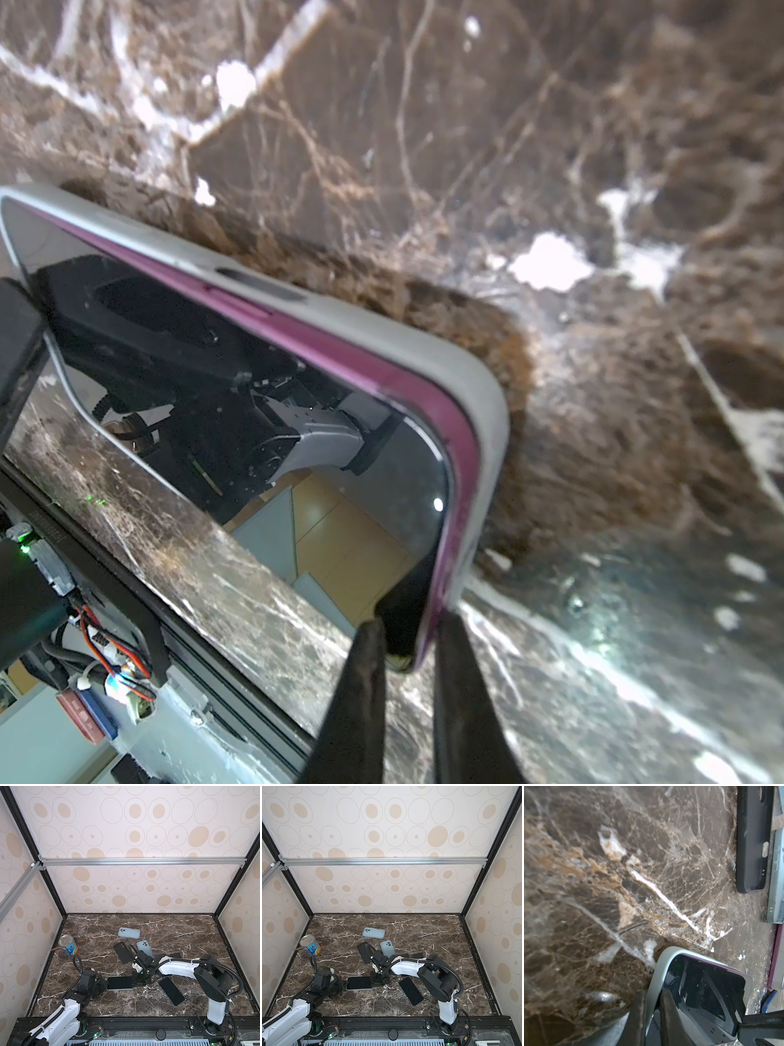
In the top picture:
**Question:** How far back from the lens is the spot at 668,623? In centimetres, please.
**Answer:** 7.4 centimetres, roughly.

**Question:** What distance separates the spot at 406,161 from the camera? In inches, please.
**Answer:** Somewhere near 2.7 inches.

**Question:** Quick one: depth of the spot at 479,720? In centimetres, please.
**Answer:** Roughly 6.4 centimetres.

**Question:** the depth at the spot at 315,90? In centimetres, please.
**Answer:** It's 7.1 centimetres away.

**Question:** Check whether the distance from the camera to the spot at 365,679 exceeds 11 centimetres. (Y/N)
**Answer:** N

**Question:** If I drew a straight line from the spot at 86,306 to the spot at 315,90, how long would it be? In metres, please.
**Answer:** Around 0.084 metres, point to point.

